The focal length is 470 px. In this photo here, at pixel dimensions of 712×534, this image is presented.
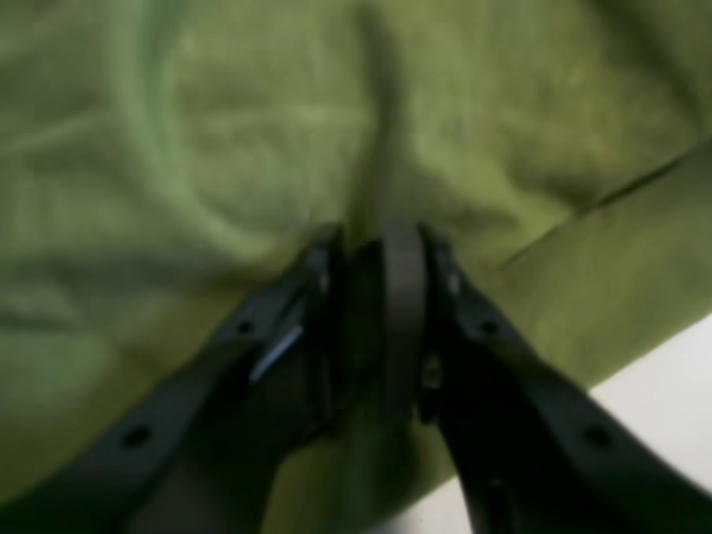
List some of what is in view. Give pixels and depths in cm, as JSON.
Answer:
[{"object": "shirt", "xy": [158, 157], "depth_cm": 12.4}]

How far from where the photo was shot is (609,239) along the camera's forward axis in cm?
14.1

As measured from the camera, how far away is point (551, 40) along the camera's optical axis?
0.448 feet

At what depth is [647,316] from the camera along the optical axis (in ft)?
0.445

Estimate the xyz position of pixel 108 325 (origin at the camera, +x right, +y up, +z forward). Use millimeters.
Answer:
(-63, -15, 122)

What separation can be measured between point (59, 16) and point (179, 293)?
78 mm

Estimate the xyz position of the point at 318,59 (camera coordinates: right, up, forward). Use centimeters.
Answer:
(-1.0, 5.7, 13.0)

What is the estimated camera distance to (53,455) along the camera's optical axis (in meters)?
0.116

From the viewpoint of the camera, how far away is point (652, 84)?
0.449 ft

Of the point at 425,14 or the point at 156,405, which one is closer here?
the point at 156,405

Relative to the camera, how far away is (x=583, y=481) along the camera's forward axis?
0.052 metres

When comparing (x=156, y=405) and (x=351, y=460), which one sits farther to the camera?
(x=351, y=460)

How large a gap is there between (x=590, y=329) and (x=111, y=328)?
132 mm

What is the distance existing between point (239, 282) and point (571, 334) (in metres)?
0.095

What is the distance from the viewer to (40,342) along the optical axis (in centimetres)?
11.8

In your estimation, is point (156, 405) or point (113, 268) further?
point (113, 268)

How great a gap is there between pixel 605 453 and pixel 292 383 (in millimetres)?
54

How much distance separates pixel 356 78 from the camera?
0.427 feet
